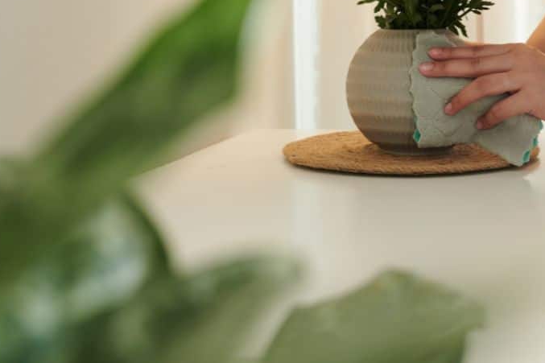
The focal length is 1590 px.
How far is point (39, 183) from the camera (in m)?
0.71
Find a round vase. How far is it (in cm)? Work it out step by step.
Position in the image: (386, 92)
Edges: (377, 30), (394, 152)
Apparent size = sqrt((394 - 377)^2 + (152 - 30)^2) = 123 px
Real size: about 13.8 cm
Distance from the camera = focal length * real size / apparent size = 1590 * 13.8 / 123 = 178.4 cm
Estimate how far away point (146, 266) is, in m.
0.74
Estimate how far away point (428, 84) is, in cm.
173.3
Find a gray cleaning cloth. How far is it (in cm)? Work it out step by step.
Position in the image: (463, 121)
Edges: (410, 69), (526, 161)
Apparent size = sqrt((526 - 410)^2 + (161 - 69)^2) = 148 px
Real size: about 16.1 cm
Distance from the camera = focal length * real size / apparent size = 1590 * 16.1 / 148 = 173.0 cm
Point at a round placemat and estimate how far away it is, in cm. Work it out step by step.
Position in the image: (386, 162)
Edges: (282, 150), (534, 158)
Apparent size = sqrt((534 - 282)^2 + (158 - 150)^2) = 252 px
Real size: about 28.5 cm
Distance from the camera = focal length * real size / apparent size = 1590 * 28.5 / 252 = 179.8 cm
